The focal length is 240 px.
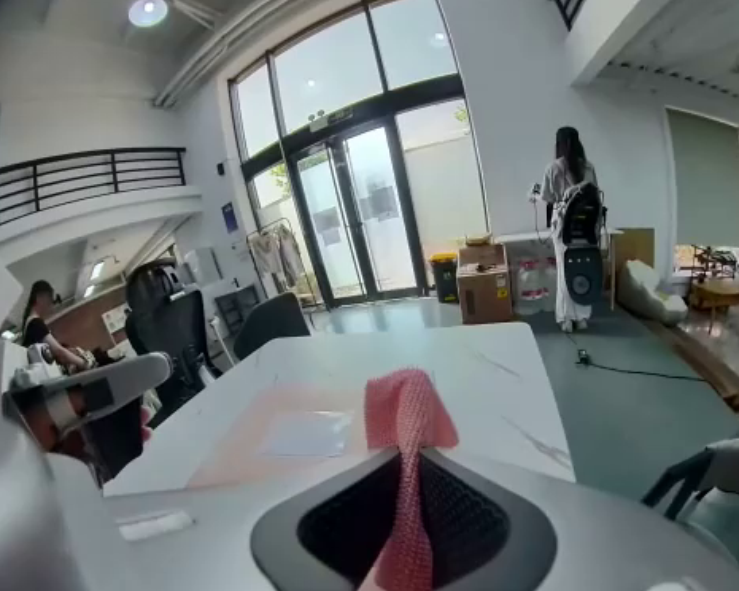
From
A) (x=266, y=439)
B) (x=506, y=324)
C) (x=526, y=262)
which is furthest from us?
(x=526, y=262)

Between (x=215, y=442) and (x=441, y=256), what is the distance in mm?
2764

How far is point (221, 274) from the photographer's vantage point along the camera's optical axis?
170.10 inches

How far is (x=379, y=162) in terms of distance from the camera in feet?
9.790

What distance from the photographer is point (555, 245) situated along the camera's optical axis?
57.41 inches

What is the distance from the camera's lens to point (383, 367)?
1.305 feet

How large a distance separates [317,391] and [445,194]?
9.541 feet

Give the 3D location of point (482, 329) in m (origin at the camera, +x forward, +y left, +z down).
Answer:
(0.421, -0.213, 0.062)

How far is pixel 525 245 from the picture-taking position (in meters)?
1.934

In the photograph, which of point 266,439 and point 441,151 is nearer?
point 266,439

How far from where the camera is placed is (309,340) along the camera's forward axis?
2.067 feet

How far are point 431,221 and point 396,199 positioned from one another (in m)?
0.534

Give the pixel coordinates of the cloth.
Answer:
[407,410]

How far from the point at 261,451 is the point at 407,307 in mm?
2826

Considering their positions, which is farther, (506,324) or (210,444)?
(506,324)

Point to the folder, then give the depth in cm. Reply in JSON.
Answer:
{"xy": [283, 417], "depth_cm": 33.9}

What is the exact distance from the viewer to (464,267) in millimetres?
2227

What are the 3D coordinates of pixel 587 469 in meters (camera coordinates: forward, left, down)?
(0.589, -0.892, 0.712)

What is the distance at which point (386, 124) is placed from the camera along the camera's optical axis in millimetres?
2766
